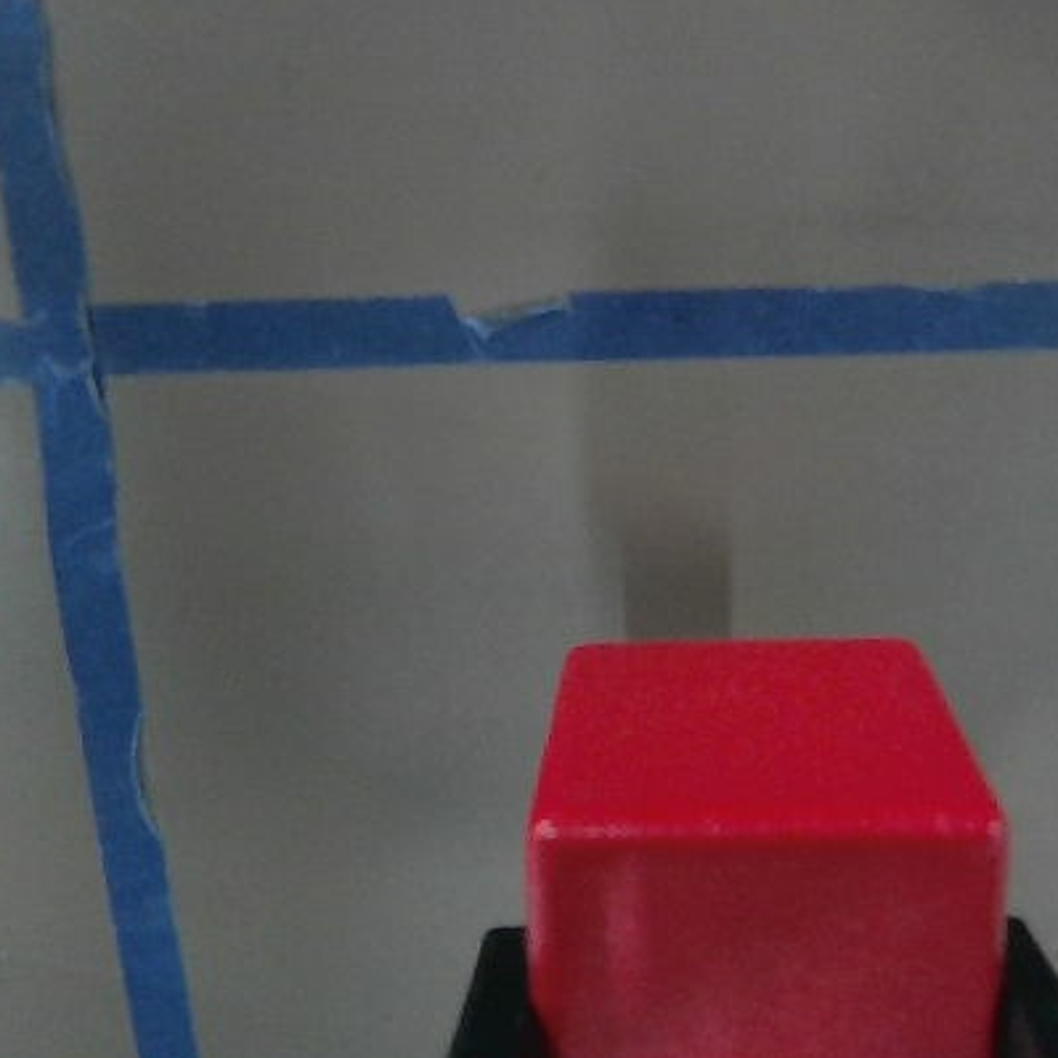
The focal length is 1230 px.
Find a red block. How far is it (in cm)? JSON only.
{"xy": [767, 828], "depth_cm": 12.5}
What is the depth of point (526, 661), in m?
0.191
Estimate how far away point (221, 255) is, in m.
0.170
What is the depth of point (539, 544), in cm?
18.5
